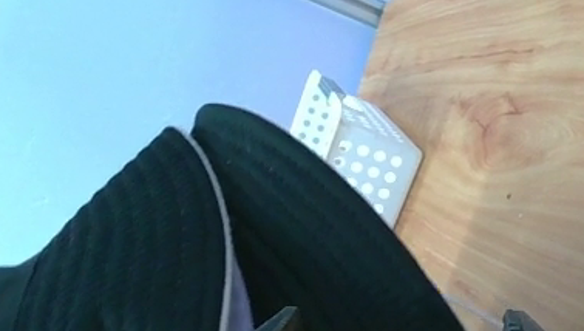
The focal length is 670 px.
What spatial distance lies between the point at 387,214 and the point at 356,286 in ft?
1.398

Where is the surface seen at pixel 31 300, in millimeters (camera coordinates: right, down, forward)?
(-67, 36, 190)

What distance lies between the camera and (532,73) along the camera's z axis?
42.6 centimetres

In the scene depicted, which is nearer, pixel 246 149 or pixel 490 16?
pixel 246 149

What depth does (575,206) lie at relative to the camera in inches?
13.03

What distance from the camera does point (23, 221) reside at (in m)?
0.880

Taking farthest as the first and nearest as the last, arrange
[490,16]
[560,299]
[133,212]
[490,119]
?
[490,16] > [490,119] > [560,299] > [133,212]

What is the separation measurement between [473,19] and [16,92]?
1.841ft

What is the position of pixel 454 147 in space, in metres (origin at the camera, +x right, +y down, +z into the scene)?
(0.128, -0.015, 0.511)

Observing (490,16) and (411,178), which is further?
(411,178)

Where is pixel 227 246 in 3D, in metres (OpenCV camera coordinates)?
(-0.016, 0.021, 0.176)

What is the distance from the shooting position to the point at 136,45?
0.881 m

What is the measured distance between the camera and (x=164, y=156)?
209 mm

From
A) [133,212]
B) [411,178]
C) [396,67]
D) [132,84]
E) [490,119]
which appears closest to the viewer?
[133,212]

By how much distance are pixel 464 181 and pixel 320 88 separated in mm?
226

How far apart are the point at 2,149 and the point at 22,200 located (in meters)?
0.063

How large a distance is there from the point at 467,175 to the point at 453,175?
26 millimetres

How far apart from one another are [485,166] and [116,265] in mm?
320

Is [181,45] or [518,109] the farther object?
[181,45]

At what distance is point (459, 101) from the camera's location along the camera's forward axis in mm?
532

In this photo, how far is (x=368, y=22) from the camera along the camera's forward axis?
0.908 meters

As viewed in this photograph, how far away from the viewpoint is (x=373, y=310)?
0.166 meters

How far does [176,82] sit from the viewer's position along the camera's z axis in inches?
35.03
